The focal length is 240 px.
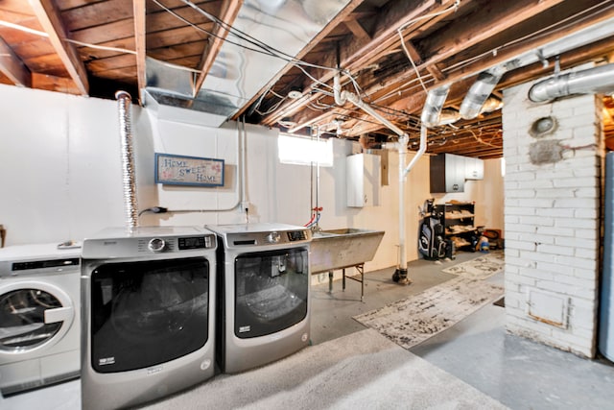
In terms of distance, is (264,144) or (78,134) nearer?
(78,134)

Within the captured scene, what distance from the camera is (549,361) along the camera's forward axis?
2000mm

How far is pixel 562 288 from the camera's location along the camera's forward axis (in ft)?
6.91

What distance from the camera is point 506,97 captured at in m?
2.46

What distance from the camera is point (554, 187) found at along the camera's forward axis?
2.14m

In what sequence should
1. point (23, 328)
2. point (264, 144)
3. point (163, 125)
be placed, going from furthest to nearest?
1. point (264, 144)
2. point (163, 125)
3. point (23, 328)

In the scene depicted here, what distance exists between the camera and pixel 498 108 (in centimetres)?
283

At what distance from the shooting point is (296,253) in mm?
2094

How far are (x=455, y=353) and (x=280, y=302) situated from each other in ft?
5.23

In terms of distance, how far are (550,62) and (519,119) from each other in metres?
0.49

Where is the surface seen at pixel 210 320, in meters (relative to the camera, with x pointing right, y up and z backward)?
(-0.70, -0.84, -1.75)

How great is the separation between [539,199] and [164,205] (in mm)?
3780

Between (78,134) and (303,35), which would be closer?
(303,35)

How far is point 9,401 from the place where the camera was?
1605 mm

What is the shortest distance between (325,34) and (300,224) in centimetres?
262

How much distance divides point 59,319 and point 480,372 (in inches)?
125

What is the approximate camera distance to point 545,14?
5.52 ft

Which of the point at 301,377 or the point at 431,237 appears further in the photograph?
the point at 431,237

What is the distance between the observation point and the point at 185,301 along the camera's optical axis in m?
1.69

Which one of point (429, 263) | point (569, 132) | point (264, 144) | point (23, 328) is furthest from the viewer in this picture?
point (429, 263)

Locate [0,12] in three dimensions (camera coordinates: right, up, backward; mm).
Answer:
(-1953, 1223, -1533)

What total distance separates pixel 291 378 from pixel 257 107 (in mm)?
2842

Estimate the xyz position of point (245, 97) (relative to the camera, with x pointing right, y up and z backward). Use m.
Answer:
(-0.56, 0.97, -2.17)
